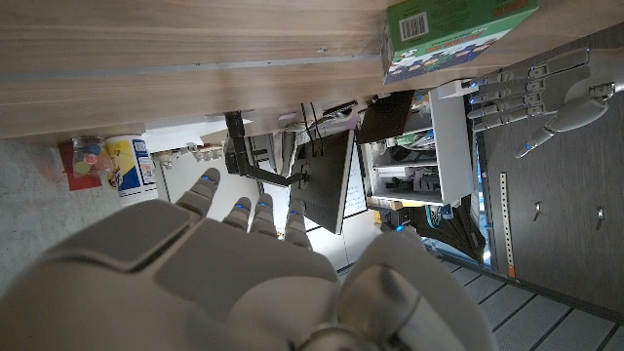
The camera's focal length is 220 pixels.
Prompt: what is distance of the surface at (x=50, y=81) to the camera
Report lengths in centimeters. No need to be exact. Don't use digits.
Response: Twenty-seven centimetres

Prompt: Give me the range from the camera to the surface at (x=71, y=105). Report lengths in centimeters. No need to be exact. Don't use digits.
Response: Thirty-five centimetres

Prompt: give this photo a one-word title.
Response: workspace

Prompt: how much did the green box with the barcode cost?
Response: can't tell from the photo

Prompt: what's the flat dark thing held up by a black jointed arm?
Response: it looks like a computer monitor on a mount.

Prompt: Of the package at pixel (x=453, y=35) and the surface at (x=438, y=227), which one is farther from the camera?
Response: The surface at (x=438, y=227)

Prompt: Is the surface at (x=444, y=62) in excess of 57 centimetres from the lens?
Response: No

